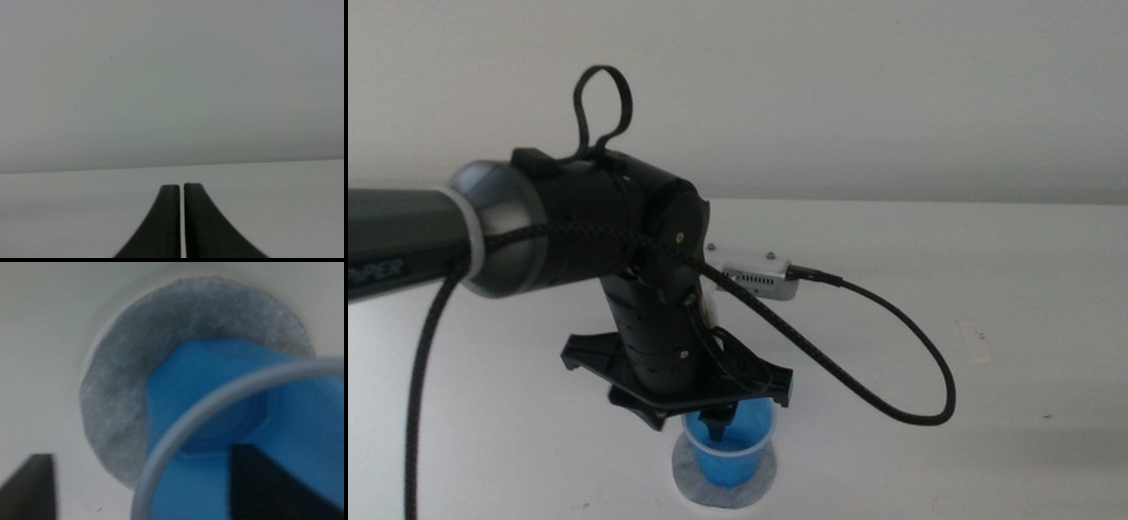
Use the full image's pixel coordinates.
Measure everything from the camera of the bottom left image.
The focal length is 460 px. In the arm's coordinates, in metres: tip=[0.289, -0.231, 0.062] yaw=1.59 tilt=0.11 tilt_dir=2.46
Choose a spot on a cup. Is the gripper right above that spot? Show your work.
Cup: at (306, 444)
Spot straight below the gripper: (127, 416)
Error right in the picture ≈ 0.069 m
Error up in the picture ≈ -0.018 m
Picture right, in the arm's axes = (cos(yaw), sin(yaw)) = (cos(1.59), sin(1.59)) = (-0.019, 1.000)
Picture up, in the arm's axes = (-sin(yaw), cos(yaw)) = (-1.000, -0.019)
Move = error right × picture right + error up × picture up = 0.069 × (-0.019, 1.000) + (-0.018) × (-1.000, -0.019) = (0.017, 0.069) m
New position = tip + move = (0.289, -0.231) + (0.017, 0.069) = (0.306, -0.162) m
Distance to move = √(0.017² + 0.069²) = 0.071 m
Lined up (within 0.02 m)? 0.071 ≥ 0.02, so no
